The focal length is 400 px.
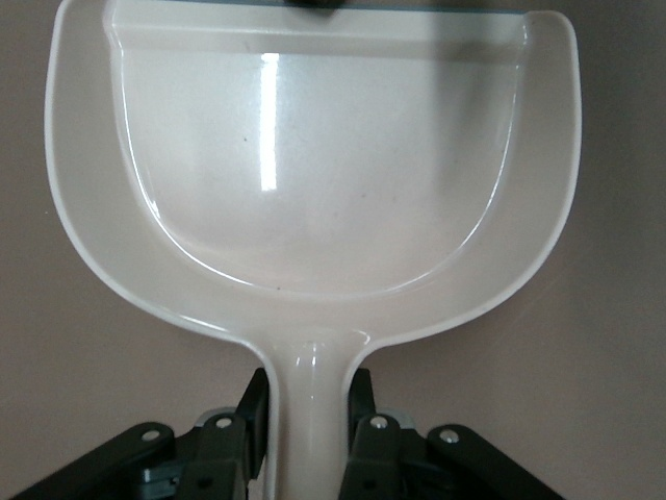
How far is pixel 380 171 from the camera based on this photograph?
21.0 cm

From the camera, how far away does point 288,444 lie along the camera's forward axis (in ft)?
0.44

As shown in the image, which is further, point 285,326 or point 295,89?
point 295,89

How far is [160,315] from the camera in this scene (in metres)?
0.15

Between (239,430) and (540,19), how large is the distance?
22.8cm

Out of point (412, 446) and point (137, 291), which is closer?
point (412, 446)

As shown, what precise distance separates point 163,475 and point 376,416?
60mm

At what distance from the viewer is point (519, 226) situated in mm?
189

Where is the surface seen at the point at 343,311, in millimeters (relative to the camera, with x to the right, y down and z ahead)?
(4, 27, 188)

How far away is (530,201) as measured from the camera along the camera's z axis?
192 mm

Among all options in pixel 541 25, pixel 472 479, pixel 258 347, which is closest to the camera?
pixel 472 479

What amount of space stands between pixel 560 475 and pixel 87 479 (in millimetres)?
233

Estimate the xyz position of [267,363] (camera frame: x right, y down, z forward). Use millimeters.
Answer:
(-24, 39, 144)

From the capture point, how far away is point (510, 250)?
0.18 meters

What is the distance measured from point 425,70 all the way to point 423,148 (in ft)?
0.13

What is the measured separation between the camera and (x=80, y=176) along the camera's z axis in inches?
6.85

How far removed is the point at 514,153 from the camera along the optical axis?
20.8 centimetres

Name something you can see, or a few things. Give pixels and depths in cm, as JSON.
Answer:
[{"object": "beige dustpan", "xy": [312, 177], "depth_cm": 21.0}]
